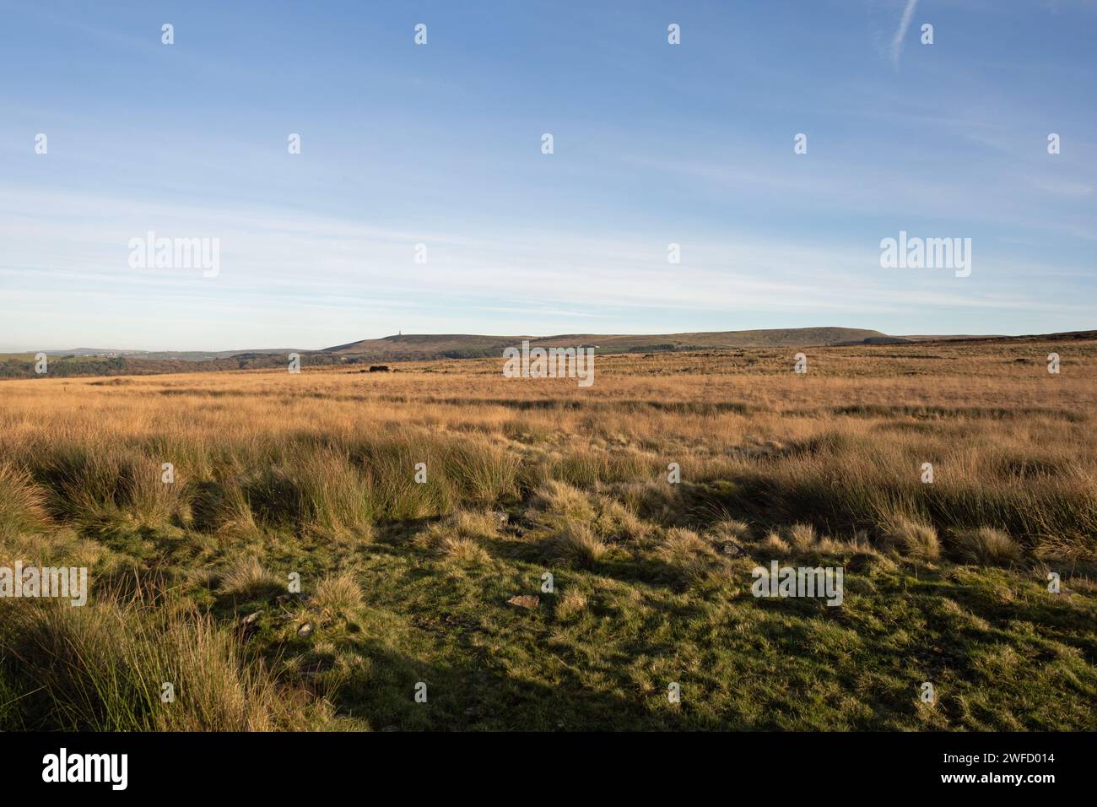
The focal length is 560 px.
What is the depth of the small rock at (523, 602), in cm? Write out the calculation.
Endpoints: (507, 600), (539, 603)
Real span ≈ 28.6 cm
Span in pixels = √((539 - 507)² + (603 - 600)²) = 32 px
Distance = focal length × real span / span in pixels = 560 × 28.6 / 32 = 500.5 cm
